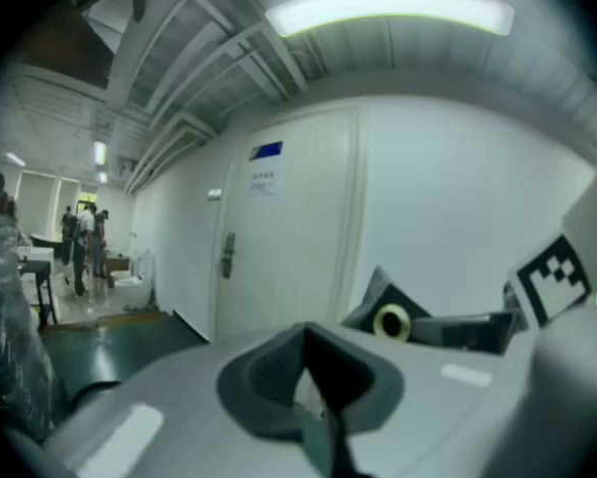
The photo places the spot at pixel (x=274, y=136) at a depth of 1047 mm.
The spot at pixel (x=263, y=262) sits 959 mm from the camera.
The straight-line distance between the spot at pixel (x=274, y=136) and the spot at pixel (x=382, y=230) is 1006 mm.
